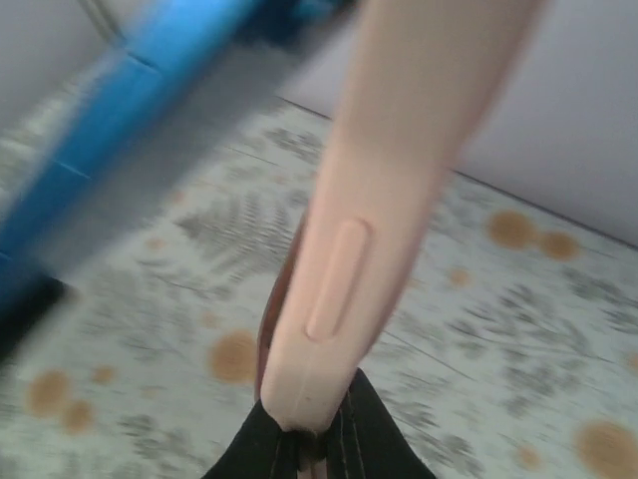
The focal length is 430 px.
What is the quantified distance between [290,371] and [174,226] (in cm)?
40.6

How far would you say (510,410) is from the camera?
30.9cm

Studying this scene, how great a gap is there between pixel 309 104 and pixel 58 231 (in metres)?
0.466

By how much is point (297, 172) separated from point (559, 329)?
27.9 centimetres

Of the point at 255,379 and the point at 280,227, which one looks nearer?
the point at 255,379

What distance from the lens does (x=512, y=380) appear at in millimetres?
319

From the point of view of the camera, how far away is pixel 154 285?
40.6cm

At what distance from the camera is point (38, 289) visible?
0.280 ft

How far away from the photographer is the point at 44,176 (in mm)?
55

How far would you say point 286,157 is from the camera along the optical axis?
0.465 meters

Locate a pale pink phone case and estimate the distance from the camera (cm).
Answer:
(374, 200), 4.7 cm

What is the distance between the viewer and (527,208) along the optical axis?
0.390 meters

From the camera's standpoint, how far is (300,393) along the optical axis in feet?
0.213

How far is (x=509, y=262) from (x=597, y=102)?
139 millimetres

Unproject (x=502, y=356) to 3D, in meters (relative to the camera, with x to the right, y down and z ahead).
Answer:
(0.141, 0.090, 0.329)

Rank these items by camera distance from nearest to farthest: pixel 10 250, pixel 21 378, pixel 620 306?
1. pixel 10 250
2. pixel 620 306
3. pixel 21 378

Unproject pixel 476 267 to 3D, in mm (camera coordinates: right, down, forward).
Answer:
(134, 24, 368)
